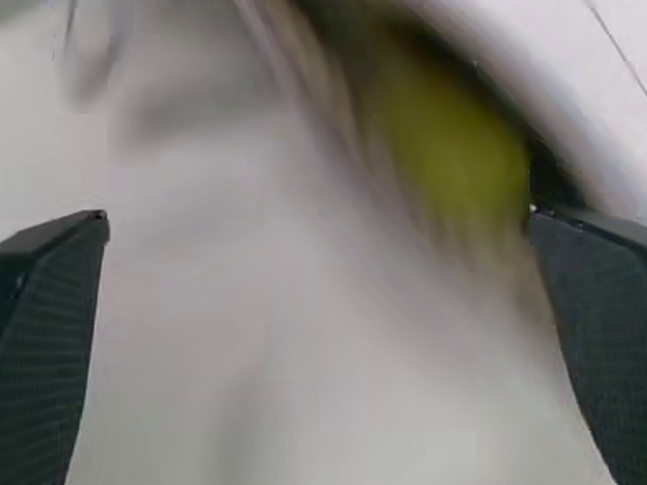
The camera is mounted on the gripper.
Seen from the camera, the surface at x=28, y=456 lies at a depth of 7 centimeters.
In this image, the depth of the surface at x=606, y=251 is roughly 8 centimeters.
The surface at x=179, y=162 is more remote from the camera than the surface at x=580, y=233 by 9 centimeters.
Of the surface at x=207, y=131 and the surface at x=27, y=266, the more distant from the viewpoint is the surface at x=207, y=131.
